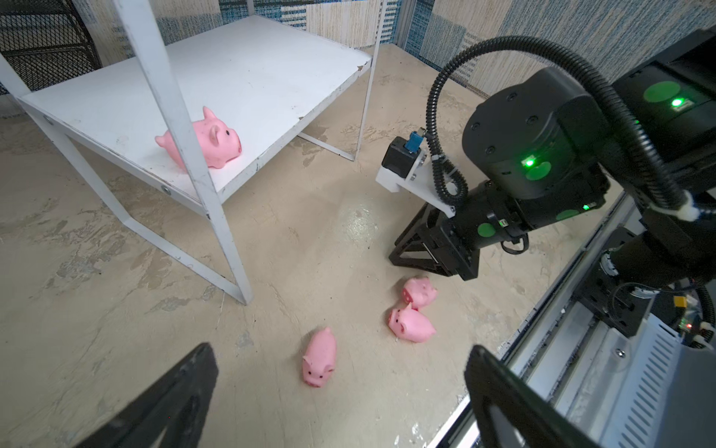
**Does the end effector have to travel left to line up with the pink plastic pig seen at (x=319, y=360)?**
Yes.

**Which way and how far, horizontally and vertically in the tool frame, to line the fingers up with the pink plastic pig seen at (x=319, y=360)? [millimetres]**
left by 21, then down by 136

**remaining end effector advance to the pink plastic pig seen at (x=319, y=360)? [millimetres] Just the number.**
97

